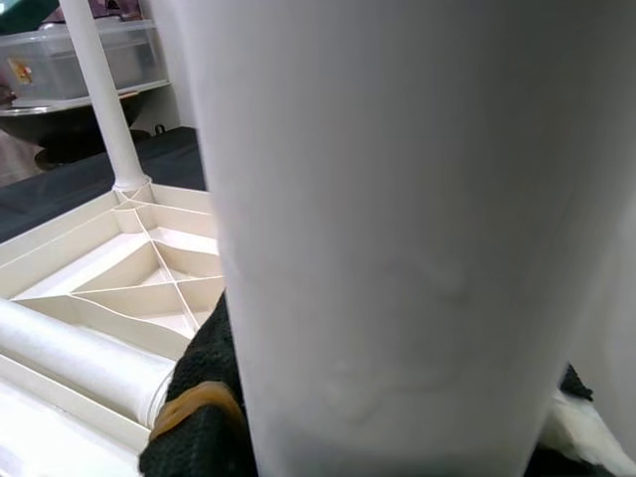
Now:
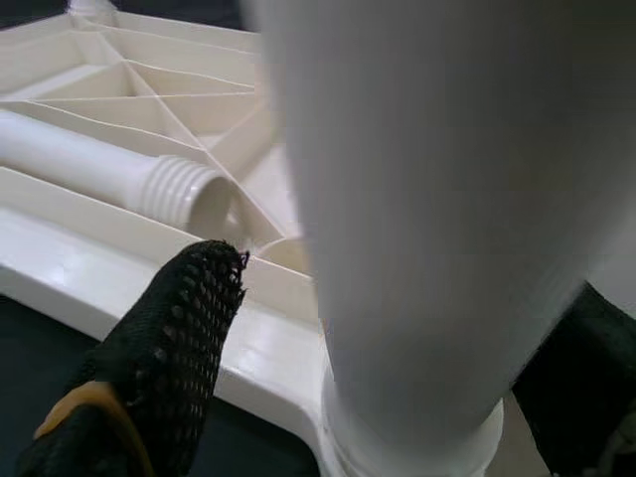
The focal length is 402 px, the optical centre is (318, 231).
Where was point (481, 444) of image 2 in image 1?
out of view
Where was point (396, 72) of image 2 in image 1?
out of view
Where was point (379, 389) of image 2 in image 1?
out of view
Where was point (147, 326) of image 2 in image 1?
on the gripper
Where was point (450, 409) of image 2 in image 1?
out of view
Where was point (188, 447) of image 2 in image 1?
on the gripper
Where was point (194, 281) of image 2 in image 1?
on the gripper
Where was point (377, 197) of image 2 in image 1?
out of view
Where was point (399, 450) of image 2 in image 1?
out of view
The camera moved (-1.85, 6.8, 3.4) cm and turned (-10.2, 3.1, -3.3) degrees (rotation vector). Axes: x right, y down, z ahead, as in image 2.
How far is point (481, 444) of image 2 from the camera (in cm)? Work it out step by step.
Match in image 1: out of view, so can't triangulate
Estimated depth ≈ 8.0 cm
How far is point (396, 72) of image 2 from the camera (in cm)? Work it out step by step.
Match in image 1: out of view, so can't triangulate
Estimated depth ≈ 4.5 cm
